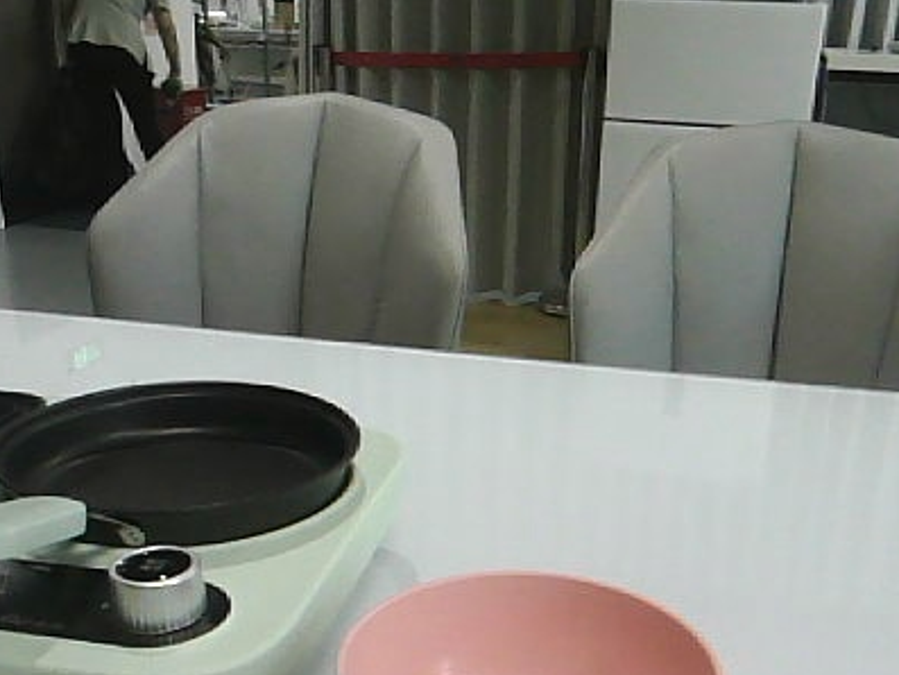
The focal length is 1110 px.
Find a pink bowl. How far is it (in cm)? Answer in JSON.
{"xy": [497, 639], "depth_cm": 43.7}
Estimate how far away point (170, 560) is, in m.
0.402
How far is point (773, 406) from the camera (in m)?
0.823
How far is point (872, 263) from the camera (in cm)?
125.9
